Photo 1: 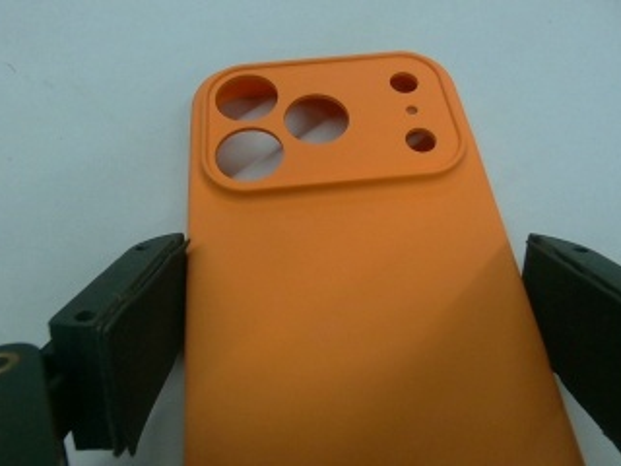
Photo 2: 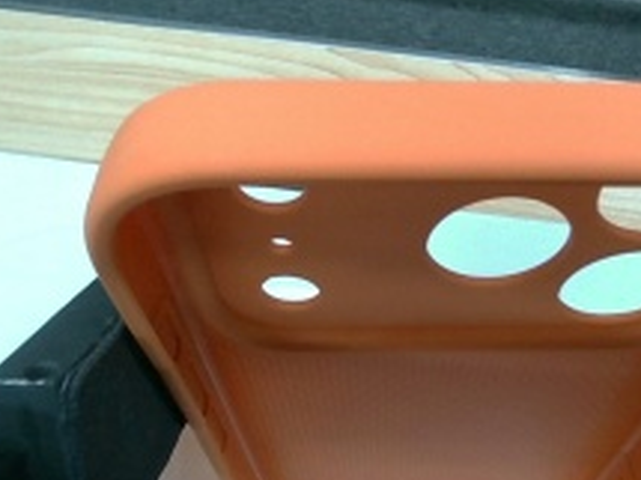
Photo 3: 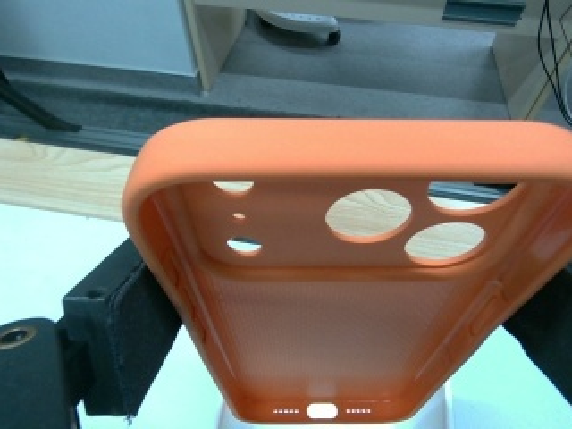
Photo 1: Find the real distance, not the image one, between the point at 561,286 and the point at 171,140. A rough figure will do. Estimated: 11 cm.
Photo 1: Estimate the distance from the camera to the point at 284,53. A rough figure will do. The camera is 14 cm from the point at 284,53.
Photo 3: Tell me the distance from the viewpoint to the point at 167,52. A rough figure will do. Close to 141 cm.
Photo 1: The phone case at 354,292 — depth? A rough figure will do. Somewhere near 8 cm.
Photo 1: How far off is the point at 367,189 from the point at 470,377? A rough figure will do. 4 cm or so.
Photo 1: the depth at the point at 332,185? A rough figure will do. I'd say 9 cm.
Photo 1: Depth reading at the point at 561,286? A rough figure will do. It's about 8 cm away.
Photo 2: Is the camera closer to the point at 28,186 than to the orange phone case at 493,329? no
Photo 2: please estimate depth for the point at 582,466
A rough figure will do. That's 11 cm.
